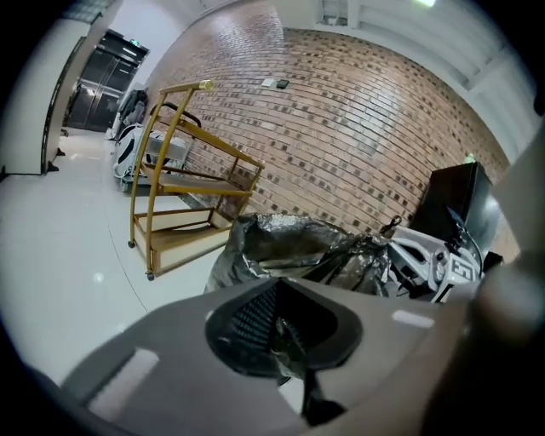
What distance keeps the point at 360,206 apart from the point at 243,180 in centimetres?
89.1

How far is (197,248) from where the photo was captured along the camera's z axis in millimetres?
653

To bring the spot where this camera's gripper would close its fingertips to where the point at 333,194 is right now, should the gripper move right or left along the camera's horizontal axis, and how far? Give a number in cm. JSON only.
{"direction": "right", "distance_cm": 37.5}

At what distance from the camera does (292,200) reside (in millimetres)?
902

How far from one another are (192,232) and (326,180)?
103.0 cm

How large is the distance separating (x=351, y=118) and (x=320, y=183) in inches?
21.15

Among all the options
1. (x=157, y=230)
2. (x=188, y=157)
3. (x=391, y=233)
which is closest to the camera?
(x=157, y=230)

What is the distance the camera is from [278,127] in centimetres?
87.0

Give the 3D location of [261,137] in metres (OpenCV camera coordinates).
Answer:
(-0.119, -0.622, 0.921)

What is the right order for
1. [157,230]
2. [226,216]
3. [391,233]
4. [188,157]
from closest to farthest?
1. [157,230]
2. [391,233]
3. [226,216]
4. [188,157]

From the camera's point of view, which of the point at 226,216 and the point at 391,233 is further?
the point at 226,216

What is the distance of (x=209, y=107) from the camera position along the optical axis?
1.047 meters

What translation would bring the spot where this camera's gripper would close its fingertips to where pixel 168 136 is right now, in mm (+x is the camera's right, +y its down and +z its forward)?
(-332, -293, 173)

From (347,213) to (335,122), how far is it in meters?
0.651

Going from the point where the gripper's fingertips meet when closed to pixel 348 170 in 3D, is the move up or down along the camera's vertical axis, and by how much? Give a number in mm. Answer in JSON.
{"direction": "up", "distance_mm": 357}

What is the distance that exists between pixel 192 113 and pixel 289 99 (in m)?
1.179

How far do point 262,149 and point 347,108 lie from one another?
2.342 ft

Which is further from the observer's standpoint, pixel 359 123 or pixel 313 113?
pixel 313 113

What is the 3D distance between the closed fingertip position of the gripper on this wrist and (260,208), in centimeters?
89.0

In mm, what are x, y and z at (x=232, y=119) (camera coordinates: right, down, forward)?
(-400, -882, 980)

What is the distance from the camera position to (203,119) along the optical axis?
1080 millimetres

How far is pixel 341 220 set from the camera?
816 mm

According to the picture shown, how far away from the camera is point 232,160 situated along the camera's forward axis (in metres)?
1.021

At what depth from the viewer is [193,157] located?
45.35 inches

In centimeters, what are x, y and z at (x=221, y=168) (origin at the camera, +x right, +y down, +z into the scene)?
(-48.0, -42.8, 105.5)

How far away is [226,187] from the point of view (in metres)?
0.717

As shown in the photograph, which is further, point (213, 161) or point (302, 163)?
point (213, 161)
